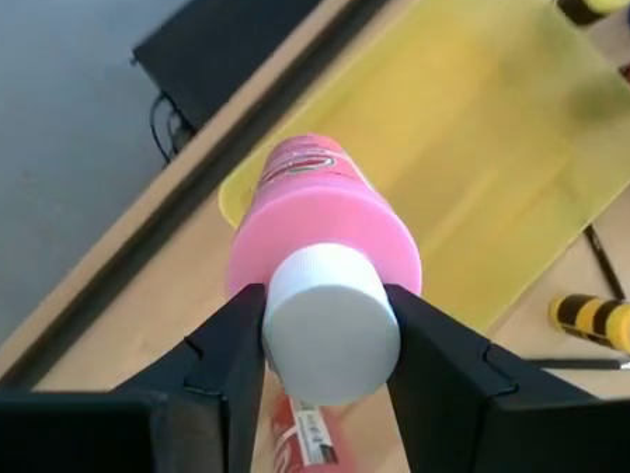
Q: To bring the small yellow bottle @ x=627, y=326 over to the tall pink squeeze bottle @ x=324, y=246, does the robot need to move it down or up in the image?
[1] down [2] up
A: [2]
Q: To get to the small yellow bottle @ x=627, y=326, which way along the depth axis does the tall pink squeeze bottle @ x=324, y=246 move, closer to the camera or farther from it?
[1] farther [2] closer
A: [1]
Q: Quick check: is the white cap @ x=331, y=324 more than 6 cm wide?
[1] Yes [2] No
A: [2]
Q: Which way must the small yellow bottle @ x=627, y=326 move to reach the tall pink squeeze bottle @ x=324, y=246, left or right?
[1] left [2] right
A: [1]
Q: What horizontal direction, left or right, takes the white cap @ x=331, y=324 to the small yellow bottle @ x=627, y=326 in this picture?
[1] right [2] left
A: [1]
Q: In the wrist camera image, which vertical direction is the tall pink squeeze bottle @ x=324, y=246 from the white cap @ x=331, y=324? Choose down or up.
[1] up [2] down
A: [1]
